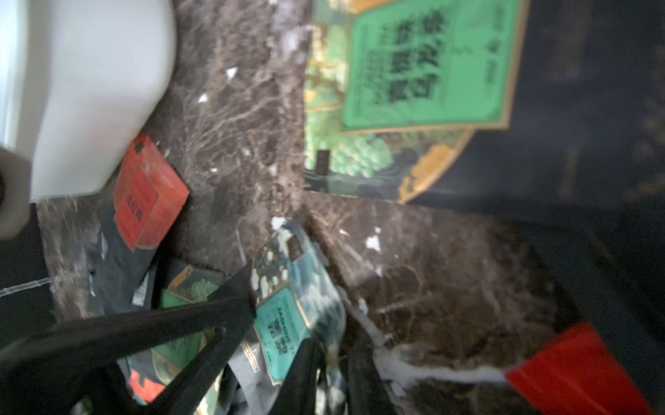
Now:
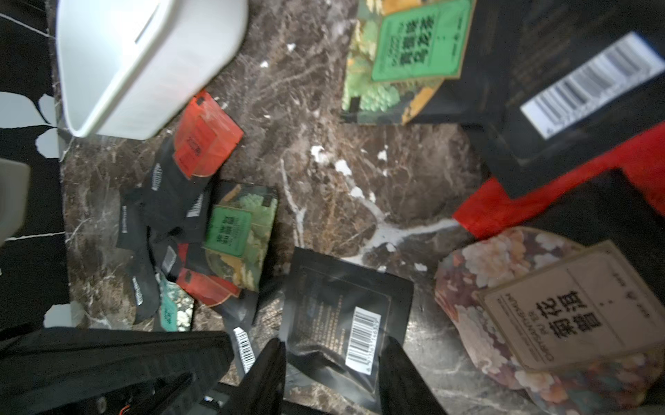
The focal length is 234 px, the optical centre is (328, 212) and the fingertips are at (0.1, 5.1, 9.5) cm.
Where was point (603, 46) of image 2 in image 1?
out of view
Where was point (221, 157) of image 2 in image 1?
[166, 222]
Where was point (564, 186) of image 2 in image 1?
out of view
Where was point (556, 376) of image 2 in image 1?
out of view
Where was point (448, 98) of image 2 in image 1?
[485, 167]
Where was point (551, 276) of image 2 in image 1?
out of view
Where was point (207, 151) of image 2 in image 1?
[149, 216]
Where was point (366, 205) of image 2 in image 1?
[355, 316]
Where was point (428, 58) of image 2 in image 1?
[439, 90]
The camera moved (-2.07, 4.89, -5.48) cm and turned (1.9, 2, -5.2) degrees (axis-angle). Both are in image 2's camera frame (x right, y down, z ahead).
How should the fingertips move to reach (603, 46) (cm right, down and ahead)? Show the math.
In image 1: out of view, so can't triangulate
Depth by eye ≈ 9.1 cm
Right of the camera ≈ 10.7 cm
Down from the camera ≈ -6.1 cm
Offset = (right, down, depth) − fingertips = (10.7, -6.1, 9.1) − (0.1, 5.1, 9.5) = (10.6, -11.2, -0.4) cm
Between the fingers? no
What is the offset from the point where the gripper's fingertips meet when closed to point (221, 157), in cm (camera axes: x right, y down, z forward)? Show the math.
In image 1: (166, 222)
Lens distortion: small
Without the rotation = (166, 222) rotated by (-1.9, -2, 5.2) degrees = (153, 215)
Disparity in x = 153 − 221 = -68 px
Pixels from centre = 153 − 328 = -175 px
Depth = (focal length × move right − pixels from centre × move ahead) / disparity = (234 × (-2.07) − (-175) × (-5.48)) / (-68) = (-484.38 − 959) / (-68) = -1443.38 / (-68) = 21.2 cm
Right of the camera ≈ -9.8 cm
Down from the camera ≈ -4.7 cm
Offset = (right, down, depth) − fingertips = (-9.8, -4.7, 21.2) − (0.1, 5.1, 9.5) = (-9.9, -9.8, 11.7) cm
Between the fingers? no
